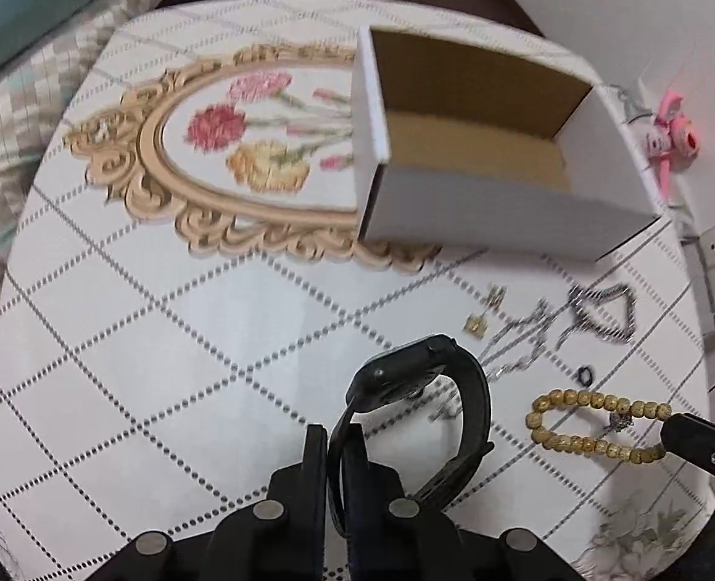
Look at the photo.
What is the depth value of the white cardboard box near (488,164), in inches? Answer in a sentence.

From where the picture was taken, the white cardboard box near (488,164) is about 10.1in away.

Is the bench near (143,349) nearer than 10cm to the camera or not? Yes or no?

No.

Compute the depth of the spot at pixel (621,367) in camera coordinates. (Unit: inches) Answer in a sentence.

The camera sees the spot at pixel (621,367) at a depth of 8.7in.

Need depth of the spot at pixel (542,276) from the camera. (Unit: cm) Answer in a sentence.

The spot at pixel (542,276) has a depth from the camera of 23.3cm.

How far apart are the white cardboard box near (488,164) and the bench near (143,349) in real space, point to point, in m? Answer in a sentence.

The real-world distance between the white cardboard box near (488,164) and the bench near (143,349) is approximately 0.259m.

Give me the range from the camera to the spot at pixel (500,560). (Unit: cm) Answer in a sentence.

In camera coordinates, the spot at pixel (500,560) has a depth of 6.0cm.

